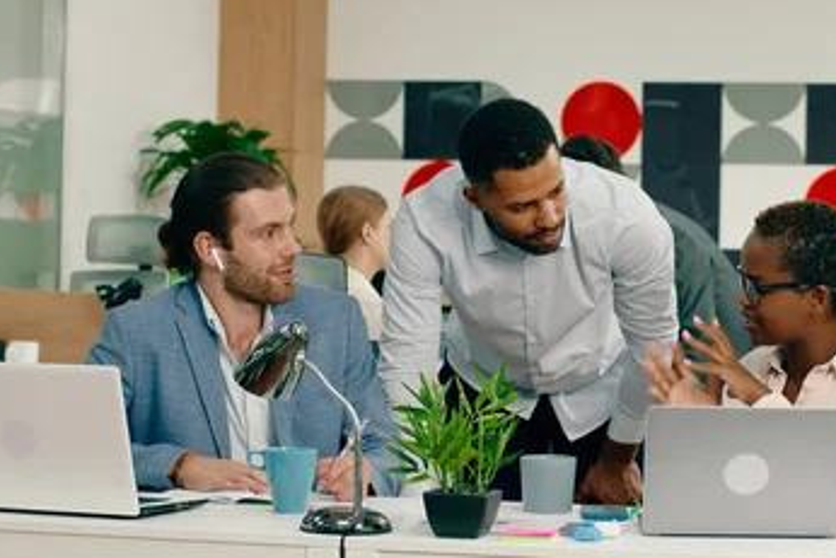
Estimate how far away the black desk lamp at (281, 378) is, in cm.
336.7
